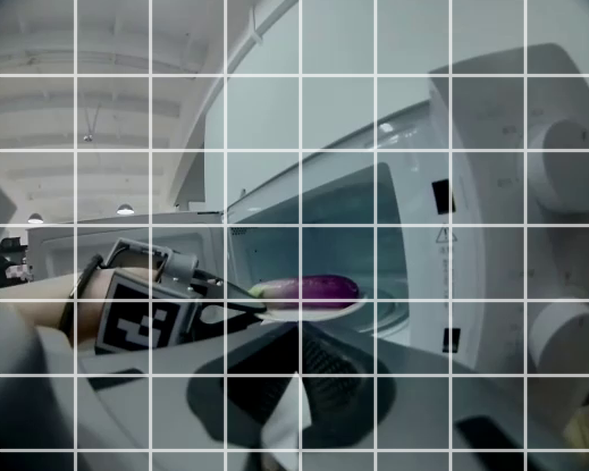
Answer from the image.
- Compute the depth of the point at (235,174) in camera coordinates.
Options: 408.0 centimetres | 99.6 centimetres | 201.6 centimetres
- 99.6 centimetres
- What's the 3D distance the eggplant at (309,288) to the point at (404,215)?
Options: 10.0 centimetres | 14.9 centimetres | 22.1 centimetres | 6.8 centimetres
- 14.9 centimetres
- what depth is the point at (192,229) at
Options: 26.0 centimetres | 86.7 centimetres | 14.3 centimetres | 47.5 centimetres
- 26.0 centimetres
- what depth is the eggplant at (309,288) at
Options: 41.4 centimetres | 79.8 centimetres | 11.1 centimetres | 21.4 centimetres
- 21.4 centimetres
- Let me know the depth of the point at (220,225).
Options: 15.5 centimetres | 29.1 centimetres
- 29.1 centimetres
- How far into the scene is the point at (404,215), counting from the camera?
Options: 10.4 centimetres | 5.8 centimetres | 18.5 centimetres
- 10.4 centimetres
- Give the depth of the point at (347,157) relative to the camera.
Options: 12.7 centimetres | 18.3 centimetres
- 12.7 centimetres
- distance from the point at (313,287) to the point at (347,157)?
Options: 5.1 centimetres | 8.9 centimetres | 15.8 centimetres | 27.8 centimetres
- 15.8 centimetres
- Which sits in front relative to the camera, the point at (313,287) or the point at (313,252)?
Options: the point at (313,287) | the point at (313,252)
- the point at (313,287)
